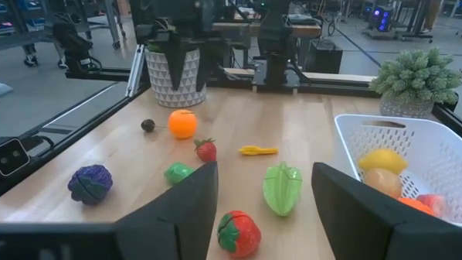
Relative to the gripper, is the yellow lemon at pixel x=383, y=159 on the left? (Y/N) N
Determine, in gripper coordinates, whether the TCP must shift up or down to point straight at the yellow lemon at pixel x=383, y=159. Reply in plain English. It's down in the gripper's frame.
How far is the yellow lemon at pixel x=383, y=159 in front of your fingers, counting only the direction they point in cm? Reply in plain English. 22.4 cm ahead.
